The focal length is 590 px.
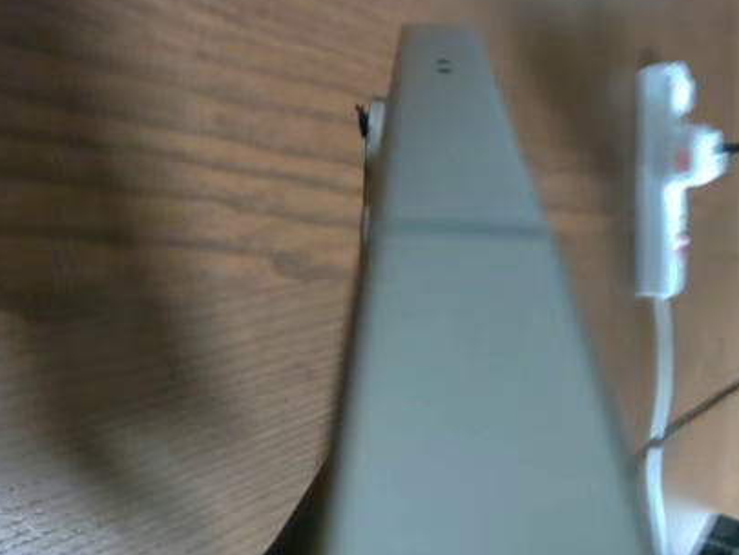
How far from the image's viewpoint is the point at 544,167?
0.373 m

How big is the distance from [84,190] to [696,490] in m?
0.832

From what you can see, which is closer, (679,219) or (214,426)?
(214,426)

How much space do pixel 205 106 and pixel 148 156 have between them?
26 millimetres

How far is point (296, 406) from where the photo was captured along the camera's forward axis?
23.0 cm

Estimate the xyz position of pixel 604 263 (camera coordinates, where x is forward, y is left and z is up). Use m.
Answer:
(0.459, -0.187, 0.011)

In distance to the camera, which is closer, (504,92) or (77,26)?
(77,26)

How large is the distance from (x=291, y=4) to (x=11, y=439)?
0.164 m

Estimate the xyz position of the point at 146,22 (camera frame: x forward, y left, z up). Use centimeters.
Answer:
(17.6, 6.5, 7.5)

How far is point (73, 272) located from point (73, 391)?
0.033m

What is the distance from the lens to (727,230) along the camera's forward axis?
81.2 cm

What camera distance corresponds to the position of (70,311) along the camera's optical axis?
6.57 inches

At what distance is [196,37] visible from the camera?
0.617 feet

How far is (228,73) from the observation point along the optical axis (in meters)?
0.198

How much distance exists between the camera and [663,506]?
0.634 m

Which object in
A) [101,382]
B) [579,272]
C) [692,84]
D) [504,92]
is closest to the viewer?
[101,382]

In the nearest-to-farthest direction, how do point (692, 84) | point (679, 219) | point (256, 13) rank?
point (256, 13) → point (679, 219) → point (692, 84)

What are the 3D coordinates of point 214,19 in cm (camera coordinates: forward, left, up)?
(19.2, 5.0, 8.4)

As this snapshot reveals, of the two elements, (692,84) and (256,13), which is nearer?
(256,13)

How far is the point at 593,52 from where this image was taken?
42.4 cm

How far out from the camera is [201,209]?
0.194m

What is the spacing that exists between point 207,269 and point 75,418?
5.7 cm

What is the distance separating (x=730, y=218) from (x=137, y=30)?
0.887m
